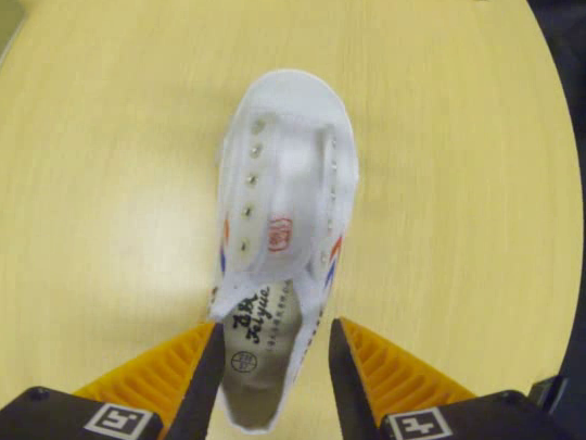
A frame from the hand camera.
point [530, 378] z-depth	27.7 centimeters
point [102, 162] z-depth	21.3 centimeters
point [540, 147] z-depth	31.0 centimeters
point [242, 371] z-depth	15.3 centimeters
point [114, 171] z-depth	21.5 centimeters
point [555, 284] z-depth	29.4 centimeters
